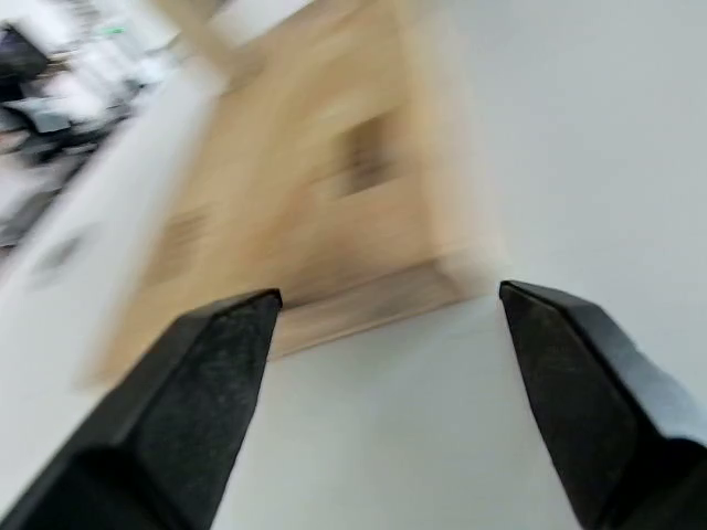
Question: What distance separates the surface at (527,370) from the camera?
Options: 0.080 m | 0.040 m | 0.332 m | 0.163 m
Answer: 0.080 m

Question: Depth to the surface at (676,495), please.
Options: 0.100 m | 0.047 m | 0.011 m | 0.022 m
Answer: 0.047 m

Question: Of the surface at (276,313) and the surface at (238,357), is the latter farther from the camera?
Options: Yes | No
Answer: No

Question: From this vantage point, how far off is the surface at (259,334)?
Options: 0.086 m | 0.156 m
Answer: 0.086 m

Question: At what distance from the camera does the surface at (203,350) appear?
Options: 0.036 m | 0.062 m
Answer: 0.062 m

Question: Give me the range from the camera to the surface at (169,374).
Options: 0.055 m | 0.086 m
Answer: 0.055 m

Question: dist the surface at (276,313) to the surface at (676,495)?
Options: 0.162 m | 0.090 m | 0.291 m | 0.522 m
Answer: 0.090 m

